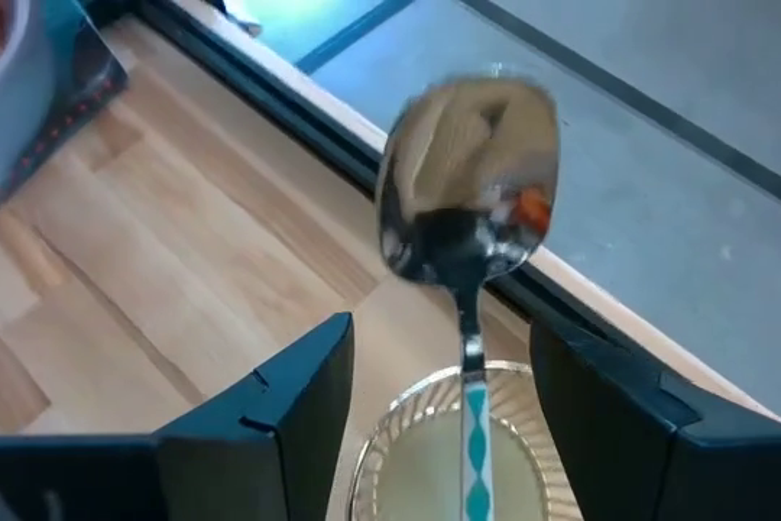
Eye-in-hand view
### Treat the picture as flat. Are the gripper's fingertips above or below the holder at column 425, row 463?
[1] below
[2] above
[2]

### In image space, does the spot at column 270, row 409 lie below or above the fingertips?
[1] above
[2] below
[2]

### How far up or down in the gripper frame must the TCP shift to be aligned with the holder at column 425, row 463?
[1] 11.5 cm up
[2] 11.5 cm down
[2]

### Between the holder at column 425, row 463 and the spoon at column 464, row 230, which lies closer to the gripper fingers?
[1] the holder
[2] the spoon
[2]

